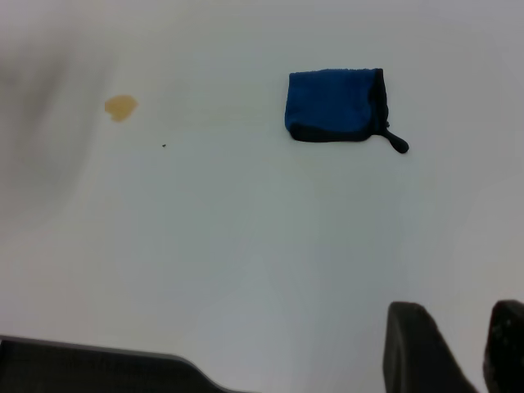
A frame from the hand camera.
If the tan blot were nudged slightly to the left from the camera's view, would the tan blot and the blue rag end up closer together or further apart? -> further apart
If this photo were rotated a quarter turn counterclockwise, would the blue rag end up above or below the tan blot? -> above
